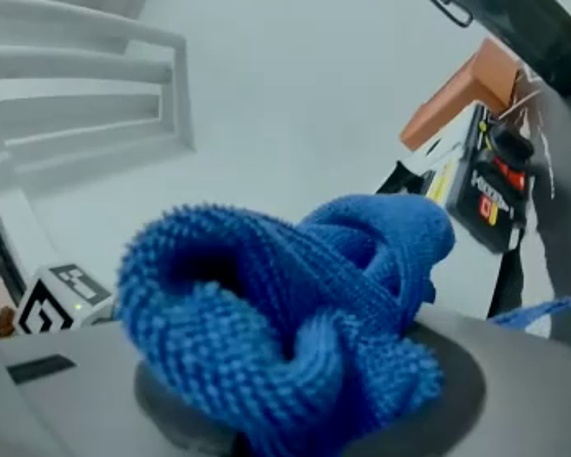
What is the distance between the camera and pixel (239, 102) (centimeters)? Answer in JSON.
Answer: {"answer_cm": 113}
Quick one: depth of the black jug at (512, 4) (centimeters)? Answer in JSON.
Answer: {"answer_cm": 10}
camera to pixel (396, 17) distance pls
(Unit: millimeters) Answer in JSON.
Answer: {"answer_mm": 675}
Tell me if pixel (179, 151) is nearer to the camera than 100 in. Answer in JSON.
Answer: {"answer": true}
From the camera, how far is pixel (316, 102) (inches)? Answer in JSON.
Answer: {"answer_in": 38}
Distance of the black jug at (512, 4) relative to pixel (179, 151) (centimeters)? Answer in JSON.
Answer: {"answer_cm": 153}
